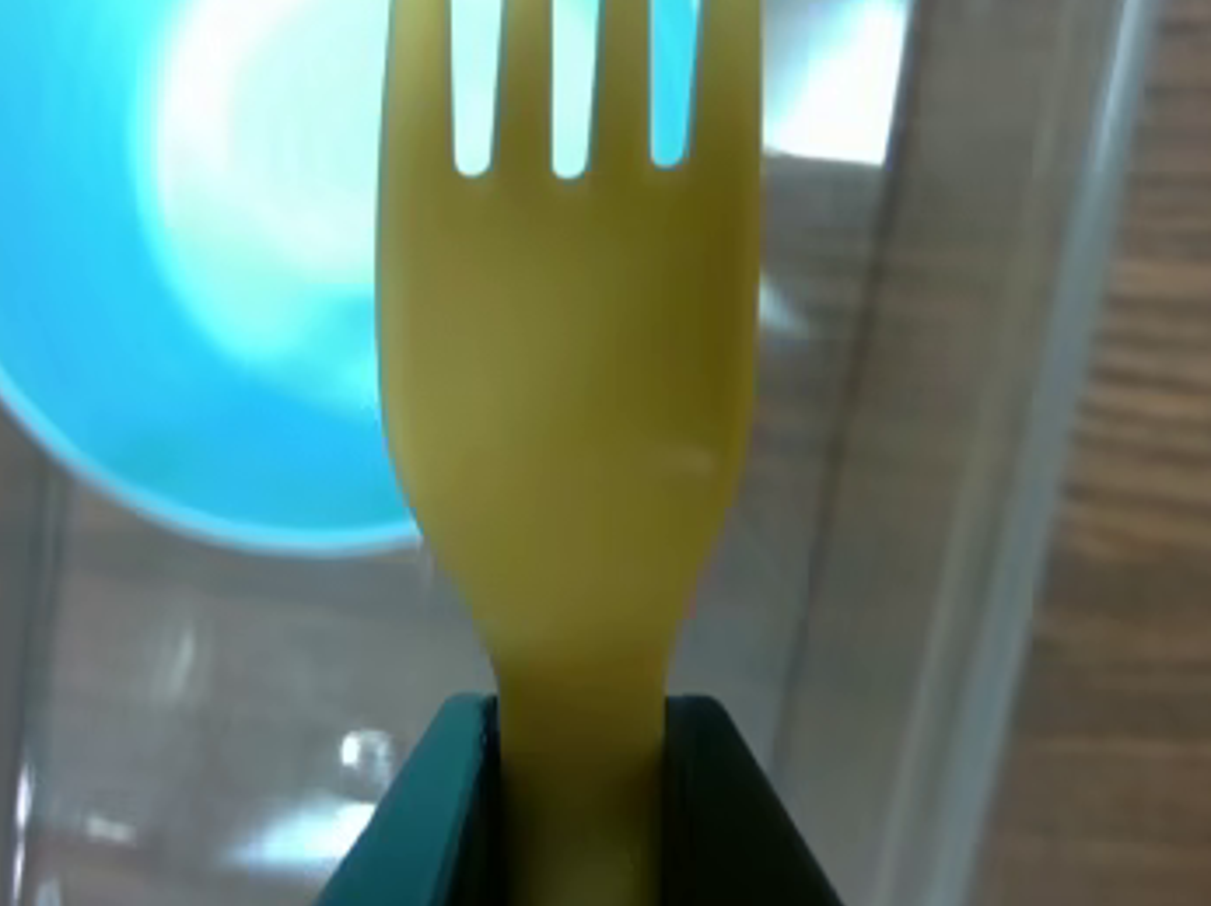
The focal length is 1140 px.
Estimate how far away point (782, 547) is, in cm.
22.1
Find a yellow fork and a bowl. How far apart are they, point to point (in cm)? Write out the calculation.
Yellow fork: pixel (565, 320), depth ≈ 8.6 cm
Bowl: pixel (152, 5), depth ≈ 19.6 cm
Difference in the image plane ≈ 9.2 cm
Depth difference = 19.6 - 8.6 = 11.0 cm
Straight-line distance = √(difference in the image plane² + depth difference²) = √(9.2² + 11.0²) = 14.3 cm
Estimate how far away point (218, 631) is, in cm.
24.4
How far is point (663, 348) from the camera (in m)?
0.086
